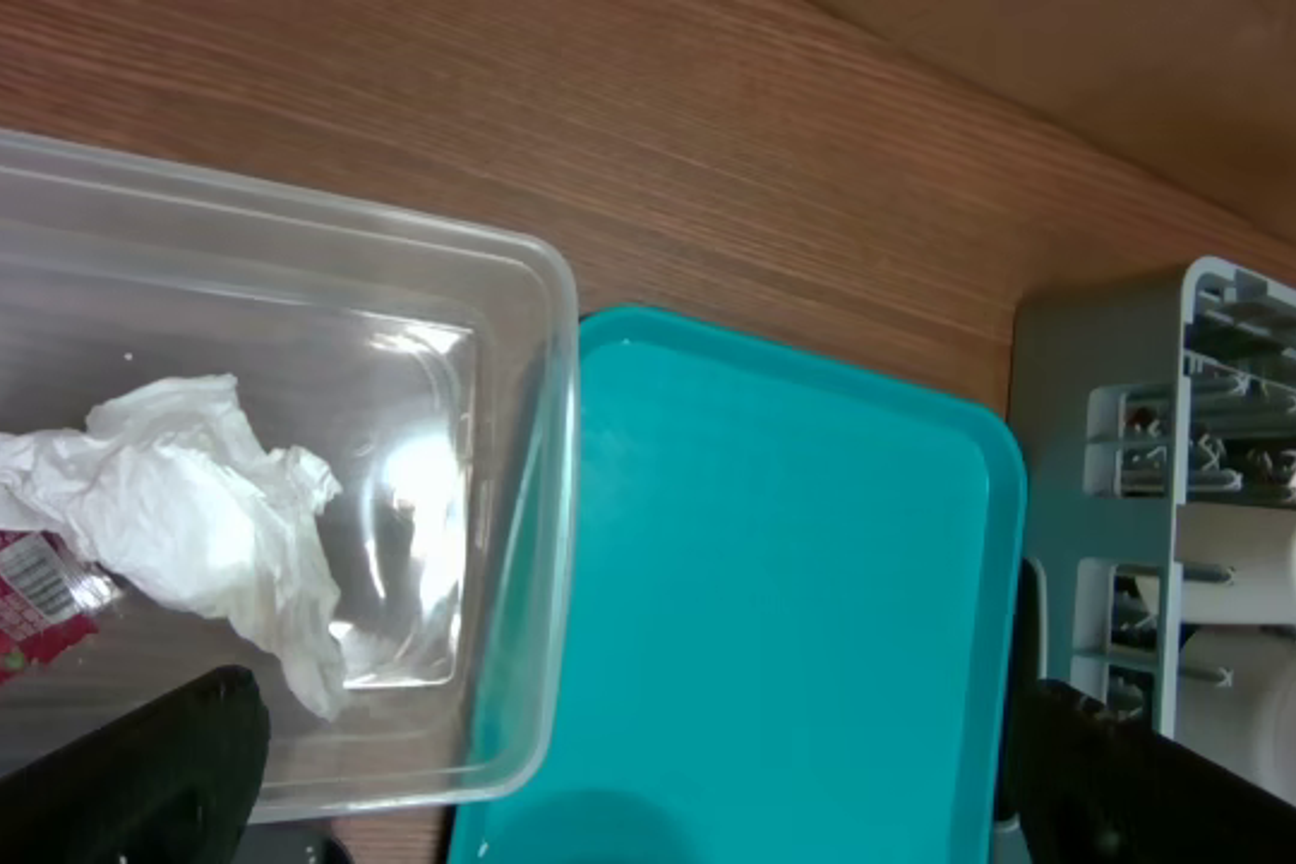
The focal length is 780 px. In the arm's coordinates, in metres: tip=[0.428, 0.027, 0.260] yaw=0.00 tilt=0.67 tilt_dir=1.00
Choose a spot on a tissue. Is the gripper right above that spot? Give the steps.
Tissue: at (162, 490)
Going straight down, the gripper lands at: (396, 562)
Offset right in the picture ≈ -0.082 m
Offset up in the picture ≈ 0.028 m
Picture right, in the arm's axes = (cos(yaw), sin(yaw)) = (cos(0.00), sin(0.00)) = (1.000, 0.000)
Picture up, in the arm's axes = (-sin(yaw), cos(yaw)) = (0.000, 1.000)
Move = offset right × picture right + offset up × picture up = -0.082 × (1.000, 0.000) + 0.028 × (0.000, 1.000) = (-0.082, 0.028) m
Target = tip + move = (0.428, 0.027) + (-0.082, 0.028) = (0.346, 0.055) m
Length of the move = √((-0.082)² + 0.028²) = 0.087 m
Lined up (within 0.02 m)? 0.087 ≥ 0.02, so no
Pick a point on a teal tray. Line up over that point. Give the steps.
Teal tray: at (786, 685)
Going straight down, the gripper lands at: (396, 562)
Offset right in the picture ≈ 0.198 m
Offset up in the picture ≈ -0.067 m
Picture right, in the arm's axes = (cos(yaw), sin(yaw)) = (cos(0.00), sin(0.00)) = (1.000, 0.000)
Picture up, in the arm's axes = (-sin(yaw), cos(yaw)) = (0.000, 1.000)
Move = offset right × picture right + offset up × picture up = 0.198 × (1.000, 0.000) + (-0.067) × (0.000, 1.000) = (0.198, -0.067) m
Target = tip + move = (0.428, 0.027) + (0.198, -0.067) = (0.626, -0.040) m
Length of the move = √(0.198² + (-0.067)²) = 0.209 m
Lined up before the move (within 0.02 m)? 0.209 ≥ 0.02, so no
